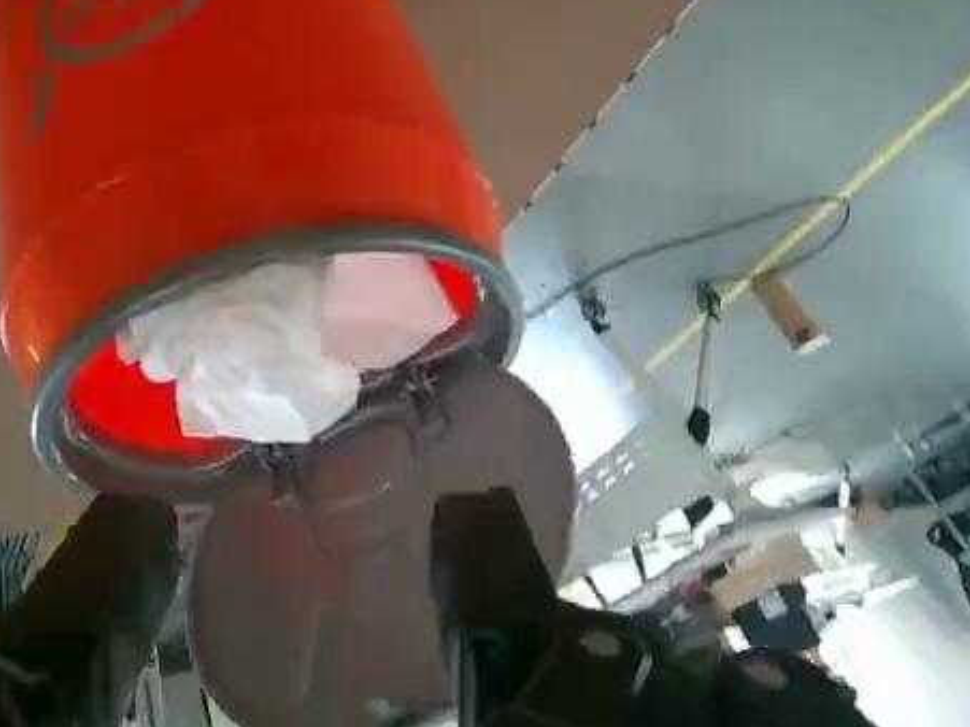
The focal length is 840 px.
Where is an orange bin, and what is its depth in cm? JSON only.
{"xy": [218, 104], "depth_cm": 23.5}
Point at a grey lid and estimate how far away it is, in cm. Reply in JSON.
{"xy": [315, 637], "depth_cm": 26.2}
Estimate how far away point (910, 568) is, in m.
4.875
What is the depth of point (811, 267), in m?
2.554
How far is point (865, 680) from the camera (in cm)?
453.9
